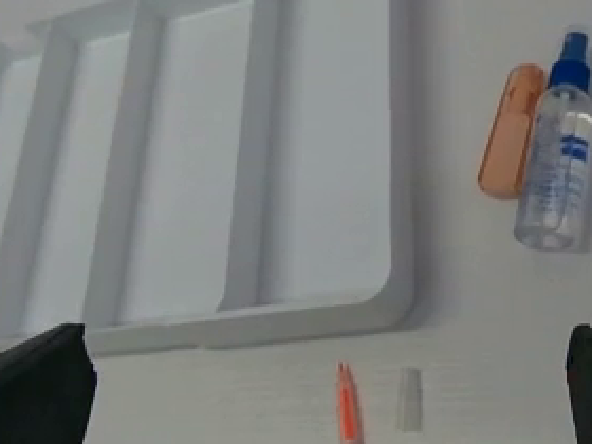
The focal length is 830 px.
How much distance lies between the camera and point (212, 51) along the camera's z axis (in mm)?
602

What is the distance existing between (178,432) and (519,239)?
0.224m

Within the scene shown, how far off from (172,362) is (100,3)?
283 millimetres

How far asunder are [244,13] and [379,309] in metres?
0.270

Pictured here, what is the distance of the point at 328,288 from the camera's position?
0.481 meters

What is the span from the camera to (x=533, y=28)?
49.9 cm

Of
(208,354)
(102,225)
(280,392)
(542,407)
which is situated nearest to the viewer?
(542,407)

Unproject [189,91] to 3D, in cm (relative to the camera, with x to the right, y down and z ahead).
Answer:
(-7.4, -9.1, 59.5)

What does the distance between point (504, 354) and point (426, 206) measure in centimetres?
10.2

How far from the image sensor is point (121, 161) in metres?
0.582

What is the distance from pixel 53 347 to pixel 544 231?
1.107 feet

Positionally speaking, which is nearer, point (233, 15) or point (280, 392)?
point (280, 392)

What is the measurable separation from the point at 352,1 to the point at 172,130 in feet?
0.500

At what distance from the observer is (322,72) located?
0.552 metres

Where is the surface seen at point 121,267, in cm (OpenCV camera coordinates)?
(-11.3, 3.0, 55.3)

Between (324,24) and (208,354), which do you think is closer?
(208,354)

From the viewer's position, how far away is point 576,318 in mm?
414

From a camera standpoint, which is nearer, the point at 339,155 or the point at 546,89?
the point at 546,89

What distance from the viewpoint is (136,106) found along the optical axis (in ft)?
1.980

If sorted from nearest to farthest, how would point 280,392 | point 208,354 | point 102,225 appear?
1. point 280,392
2. point 208,354
3. point 102,225

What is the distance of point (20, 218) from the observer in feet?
1.937

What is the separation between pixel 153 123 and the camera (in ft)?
1.957

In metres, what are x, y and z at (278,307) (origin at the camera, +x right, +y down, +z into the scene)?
(-0.009, 0.046, 0.446)
